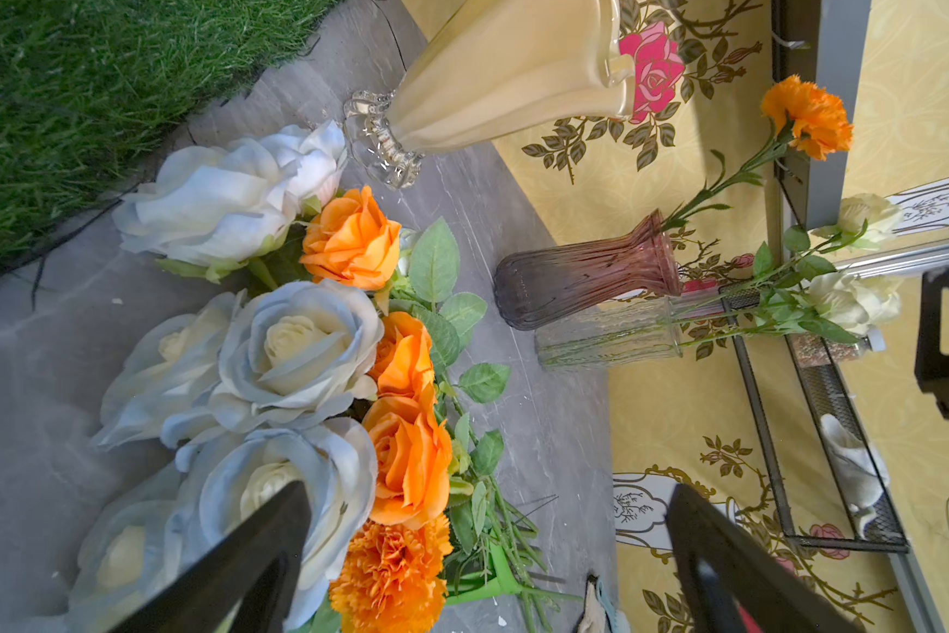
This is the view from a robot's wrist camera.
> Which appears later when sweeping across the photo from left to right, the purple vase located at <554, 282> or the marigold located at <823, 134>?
The marigold.
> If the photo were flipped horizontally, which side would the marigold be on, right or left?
Left.
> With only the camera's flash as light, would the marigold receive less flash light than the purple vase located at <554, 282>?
No.
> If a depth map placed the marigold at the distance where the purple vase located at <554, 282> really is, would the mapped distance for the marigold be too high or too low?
Too high.
